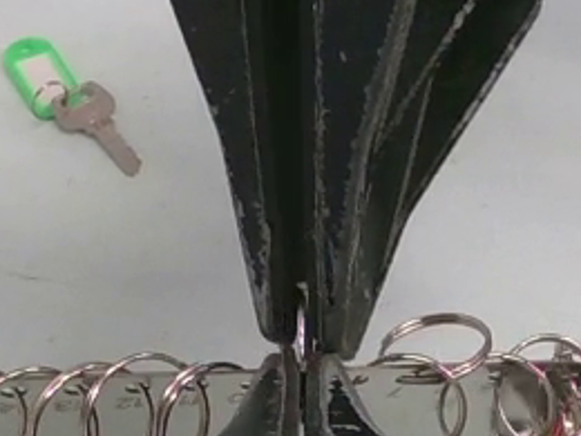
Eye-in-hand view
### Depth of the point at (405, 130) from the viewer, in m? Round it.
The point at (405, 130) sits about 0.13 metres away.

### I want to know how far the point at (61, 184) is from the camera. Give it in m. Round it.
Depth: 0.35 metres.

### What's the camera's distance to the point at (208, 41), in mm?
Close to 135 millimetres.

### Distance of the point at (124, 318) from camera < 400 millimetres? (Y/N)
Y

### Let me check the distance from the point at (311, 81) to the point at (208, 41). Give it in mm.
Roughly 18 millimetres in a straight line.

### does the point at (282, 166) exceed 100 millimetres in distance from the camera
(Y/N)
Y

